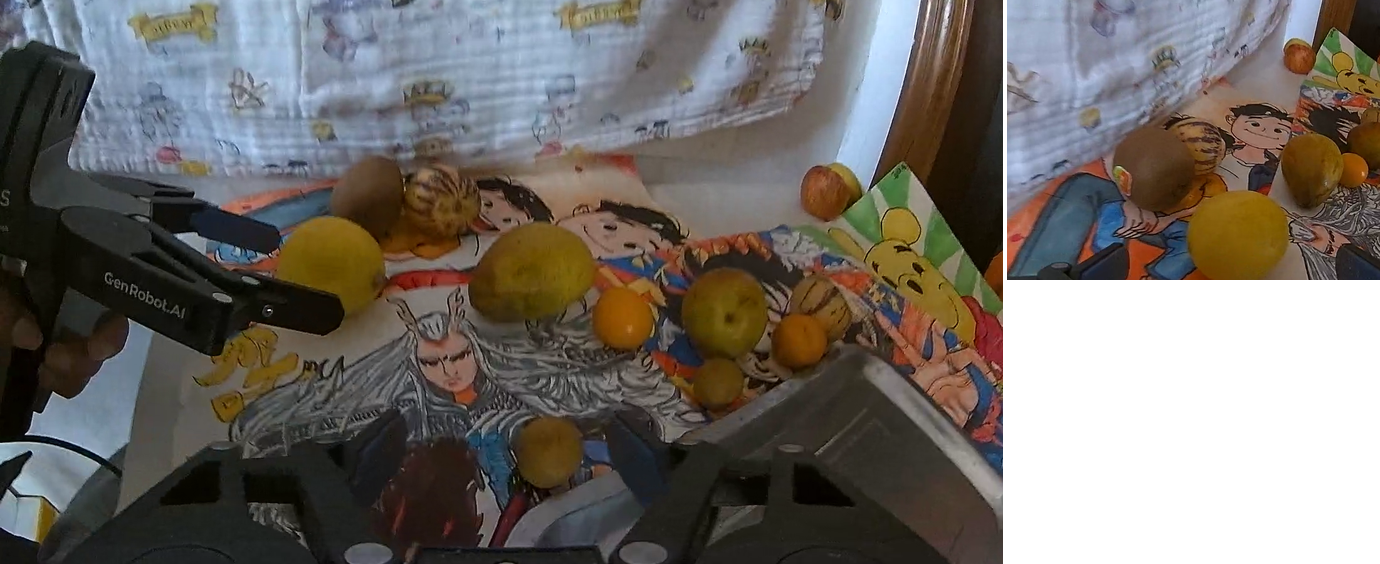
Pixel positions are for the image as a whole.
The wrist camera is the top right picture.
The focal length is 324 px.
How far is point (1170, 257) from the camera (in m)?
0.197
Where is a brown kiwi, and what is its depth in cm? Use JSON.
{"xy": [1155, 167], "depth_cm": 21.0}
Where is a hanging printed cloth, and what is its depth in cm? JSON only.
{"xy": [1054, 17], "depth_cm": 13.6}
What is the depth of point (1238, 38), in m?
0.401
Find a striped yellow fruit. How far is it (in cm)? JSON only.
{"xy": [1201, 146], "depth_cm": 24.6}
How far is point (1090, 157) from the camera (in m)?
0.217
